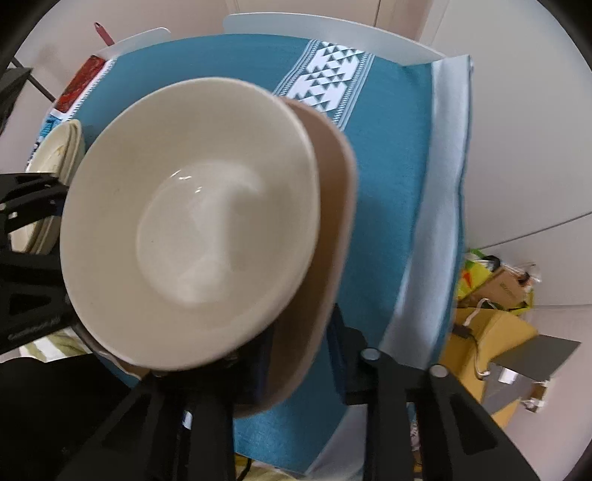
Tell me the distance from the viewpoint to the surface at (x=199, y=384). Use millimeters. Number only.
60
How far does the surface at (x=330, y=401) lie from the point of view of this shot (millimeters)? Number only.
122
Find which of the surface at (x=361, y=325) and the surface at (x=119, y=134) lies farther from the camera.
surface at (x=361, y=325)
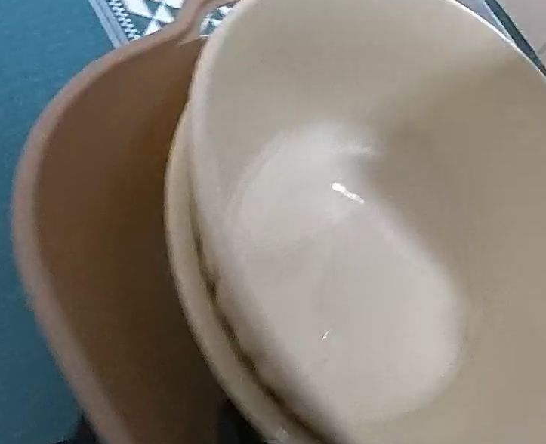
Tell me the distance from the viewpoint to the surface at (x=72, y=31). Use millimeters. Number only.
188
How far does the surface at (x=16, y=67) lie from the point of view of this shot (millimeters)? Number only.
173
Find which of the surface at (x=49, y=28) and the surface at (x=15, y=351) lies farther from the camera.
surface at (x=49, y=28)
